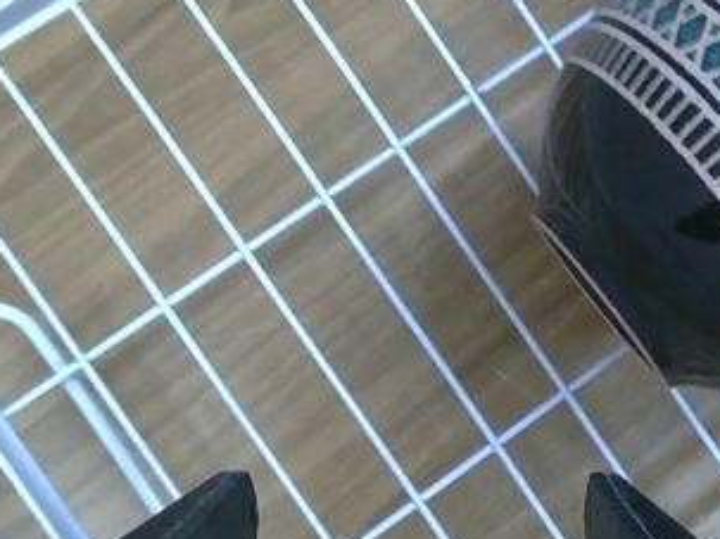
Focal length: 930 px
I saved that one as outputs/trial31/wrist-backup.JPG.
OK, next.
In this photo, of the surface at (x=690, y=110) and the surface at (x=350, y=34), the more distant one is the surface at (x=350, y=34).
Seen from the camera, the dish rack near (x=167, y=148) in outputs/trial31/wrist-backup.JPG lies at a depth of 31.5 cm.
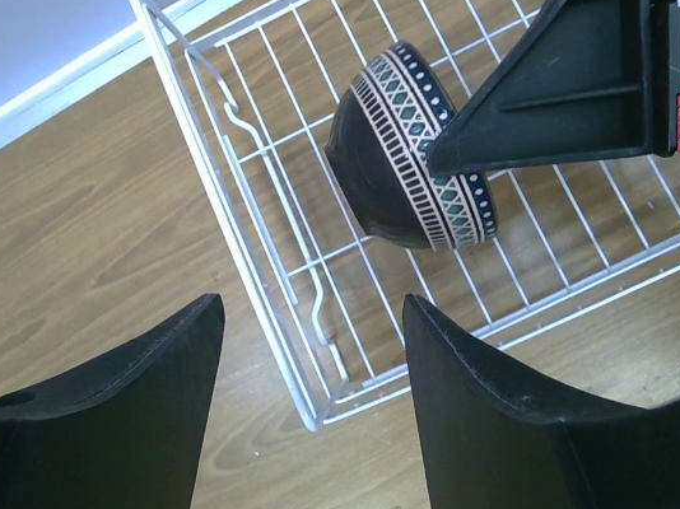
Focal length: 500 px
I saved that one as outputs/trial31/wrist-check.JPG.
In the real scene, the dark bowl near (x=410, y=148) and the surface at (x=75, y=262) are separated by 30.7 cm, point to point.
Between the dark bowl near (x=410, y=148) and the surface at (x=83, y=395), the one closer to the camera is the surface at (x=83, y=395).
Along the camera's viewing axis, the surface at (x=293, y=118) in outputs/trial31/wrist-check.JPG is 38.3 cm out.
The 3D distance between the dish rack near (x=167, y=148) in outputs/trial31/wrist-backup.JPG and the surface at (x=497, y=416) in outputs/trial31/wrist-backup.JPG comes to 13.9 cm.
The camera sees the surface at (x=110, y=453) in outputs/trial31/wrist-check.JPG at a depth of 7.7 cm.
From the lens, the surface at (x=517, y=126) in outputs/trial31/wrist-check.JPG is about 19.7 cm away.
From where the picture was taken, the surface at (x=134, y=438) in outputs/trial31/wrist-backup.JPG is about 28.8 cm away.
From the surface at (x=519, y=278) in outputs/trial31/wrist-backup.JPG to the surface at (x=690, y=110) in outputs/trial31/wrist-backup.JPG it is 14.2 cm.
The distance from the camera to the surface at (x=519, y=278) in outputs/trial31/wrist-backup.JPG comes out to 31.0 cm.
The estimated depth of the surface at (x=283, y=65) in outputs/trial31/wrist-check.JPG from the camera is 38.7 cm.
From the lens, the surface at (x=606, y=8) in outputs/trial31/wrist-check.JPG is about 17.6 cm away.
